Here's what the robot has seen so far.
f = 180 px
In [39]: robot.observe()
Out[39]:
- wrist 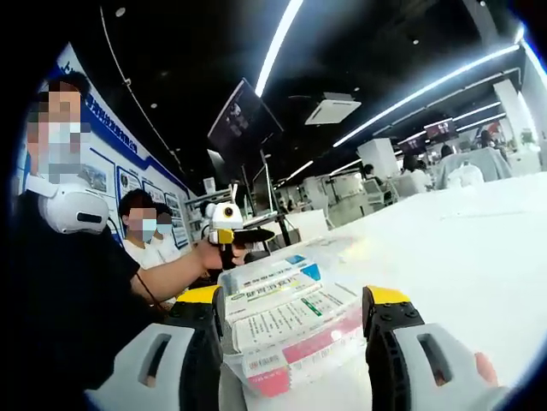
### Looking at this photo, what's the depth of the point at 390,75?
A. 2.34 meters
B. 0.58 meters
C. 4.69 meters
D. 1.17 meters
A

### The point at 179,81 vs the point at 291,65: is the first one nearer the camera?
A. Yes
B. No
A

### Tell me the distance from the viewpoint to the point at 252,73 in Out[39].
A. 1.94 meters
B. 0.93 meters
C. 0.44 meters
A

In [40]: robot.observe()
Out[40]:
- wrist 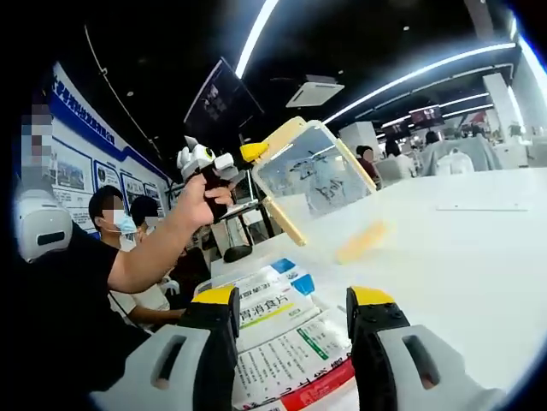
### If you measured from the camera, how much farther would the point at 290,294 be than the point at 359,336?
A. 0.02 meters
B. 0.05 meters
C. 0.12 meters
C

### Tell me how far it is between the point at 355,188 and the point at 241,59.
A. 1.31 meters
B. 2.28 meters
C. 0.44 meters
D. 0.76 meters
B

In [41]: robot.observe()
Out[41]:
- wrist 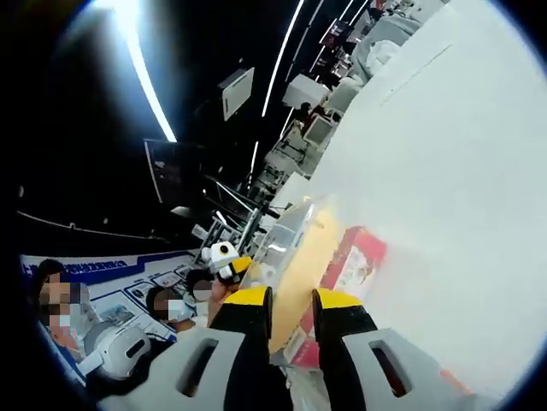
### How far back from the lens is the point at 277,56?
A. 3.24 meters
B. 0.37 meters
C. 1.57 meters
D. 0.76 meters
A

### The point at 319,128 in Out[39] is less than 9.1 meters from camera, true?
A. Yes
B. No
A

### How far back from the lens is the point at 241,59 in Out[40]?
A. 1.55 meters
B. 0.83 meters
A

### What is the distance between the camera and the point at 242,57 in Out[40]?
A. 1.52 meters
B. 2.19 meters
A

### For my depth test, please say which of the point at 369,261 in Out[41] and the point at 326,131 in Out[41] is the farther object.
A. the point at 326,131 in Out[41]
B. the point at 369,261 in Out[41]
A

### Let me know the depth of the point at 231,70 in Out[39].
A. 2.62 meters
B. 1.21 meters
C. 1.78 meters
C

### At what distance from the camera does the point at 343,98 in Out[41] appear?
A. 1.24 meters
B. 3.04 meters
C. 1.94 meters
C

